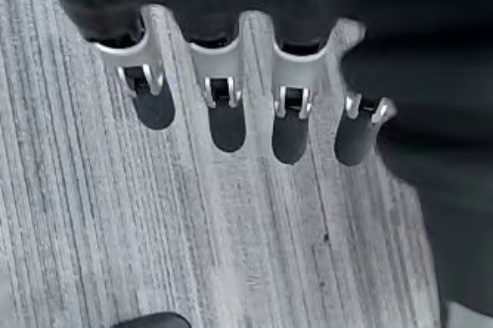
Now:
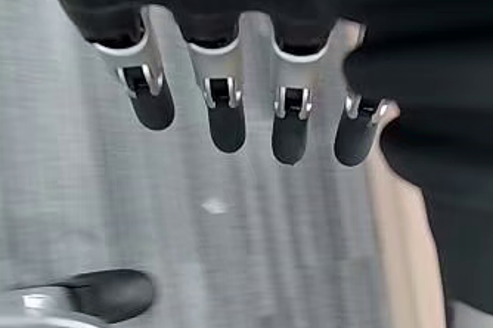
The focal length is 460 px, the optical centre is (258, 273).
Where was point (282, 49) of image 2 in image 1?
on the gripper
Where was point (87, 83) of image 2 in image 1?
out of view
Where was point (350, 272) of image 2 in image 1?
hidden
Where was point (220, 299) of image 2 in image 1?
hidden
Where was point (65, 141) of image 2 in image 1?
out of view
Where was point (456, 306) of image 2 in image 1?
on the gripper
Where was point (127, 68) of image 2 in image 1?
on the gripper
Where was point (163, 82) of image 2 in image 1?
on the gripper
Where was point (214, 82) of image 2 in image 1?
on the gripper
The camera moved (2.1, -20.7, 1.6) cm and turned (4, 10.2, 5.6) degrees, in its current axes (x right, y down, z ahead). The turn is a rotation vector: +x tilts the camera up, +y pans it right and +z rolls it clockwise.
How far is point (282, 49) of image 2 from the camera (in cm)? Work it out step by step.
Match in image 1: it moves with the camera, so can't triangulate
Depth by eye ≈ 14.8 cm
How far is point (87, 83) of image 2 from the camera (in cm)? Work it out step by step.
Match in image 1: out of view, so can't triangulate
Depth by eye ≈ 62.2 cm
